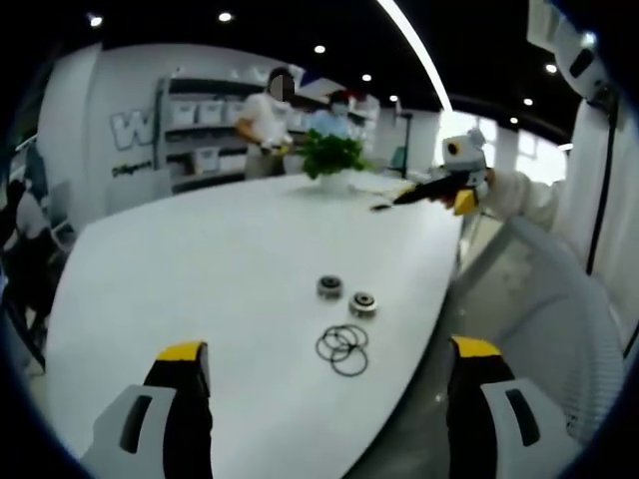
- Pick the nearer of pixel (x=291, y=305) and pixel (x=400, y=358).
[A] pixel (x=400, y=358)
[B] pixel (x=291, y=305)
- [A]
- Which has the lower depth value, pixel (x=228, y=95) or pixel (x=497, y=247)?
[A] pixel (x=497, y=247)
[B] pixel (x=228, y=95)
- [A]
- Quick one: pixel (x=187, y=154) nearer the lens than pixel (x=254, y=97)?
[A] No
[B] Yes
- [A]
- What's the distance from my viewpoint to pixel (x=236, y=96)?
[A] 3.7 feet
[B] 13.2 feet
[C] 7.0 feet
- [C]
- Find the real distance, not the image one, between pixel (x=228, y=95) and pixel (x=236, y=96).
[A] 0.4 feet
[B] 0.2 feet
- [A]
